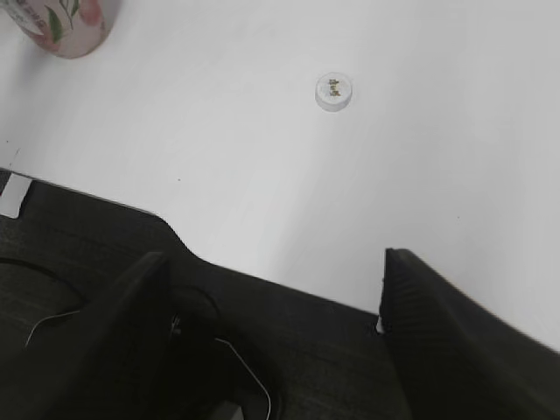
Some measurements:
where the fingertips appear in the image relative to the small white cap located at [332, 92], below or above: Below
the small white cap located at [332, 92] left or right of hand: Right
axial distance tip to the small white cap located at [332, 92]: 24.8 centimeters
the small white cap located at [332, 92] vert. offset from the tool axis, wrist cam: 0.5 centimeters up
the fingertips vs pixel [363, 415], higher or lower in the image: Higher
